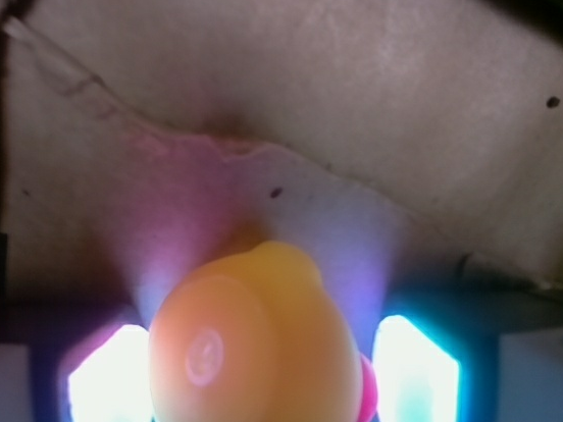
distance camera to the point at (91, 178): 61 mm
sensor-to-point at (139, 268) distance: 70 mm
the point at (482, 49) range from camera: 60 mm
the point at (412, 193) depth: 72 mm
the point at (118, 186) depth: 63 mm
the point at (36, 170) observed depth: 59 mm
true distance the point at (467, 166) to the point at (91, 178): 75 mm
